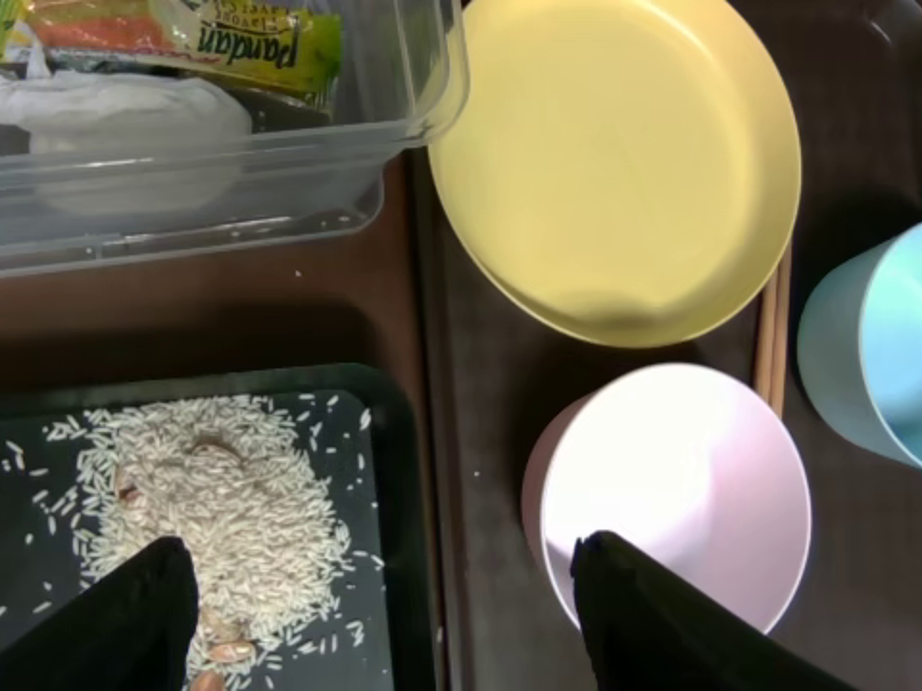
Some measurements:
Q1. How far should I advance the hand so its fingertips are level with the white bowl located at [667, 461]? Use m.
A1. 0.165 m

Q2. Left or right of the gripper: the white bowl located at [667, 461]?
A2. Right

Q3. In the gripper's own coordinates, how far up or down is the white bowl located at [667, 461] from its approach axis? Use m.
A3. 0.102 m down

